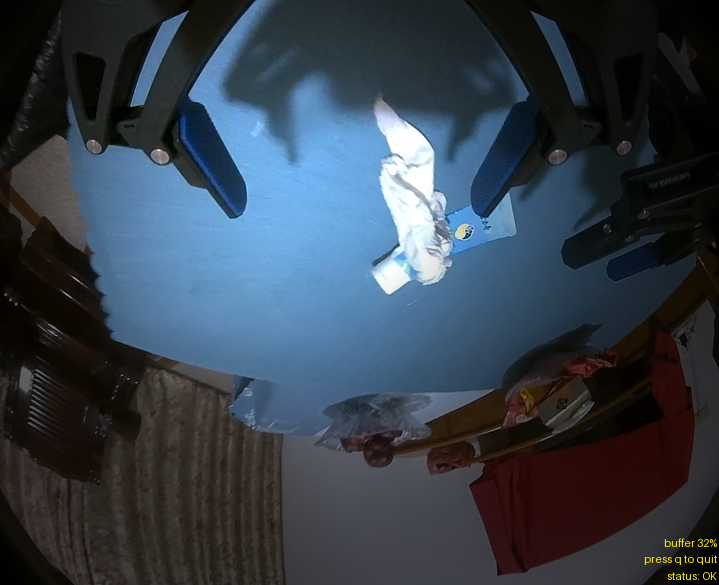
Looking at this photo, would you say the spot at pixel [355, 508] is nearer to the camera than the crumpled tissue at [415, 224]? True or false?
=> False
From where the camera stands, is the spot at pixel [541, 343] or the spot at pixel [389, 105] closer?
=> spot at pixel [389, 105]
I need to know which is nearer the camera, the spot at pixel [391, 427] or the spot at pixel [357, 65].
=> spot at pixel [357, 65]
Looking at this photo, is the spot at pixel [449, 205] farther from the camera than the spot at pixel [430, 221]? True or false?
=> True
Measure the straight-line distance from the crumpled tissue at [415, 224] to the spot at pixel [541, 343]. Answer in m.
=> 0.474
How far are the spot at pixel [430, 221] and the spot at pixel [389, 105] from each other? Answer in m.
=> 0.078
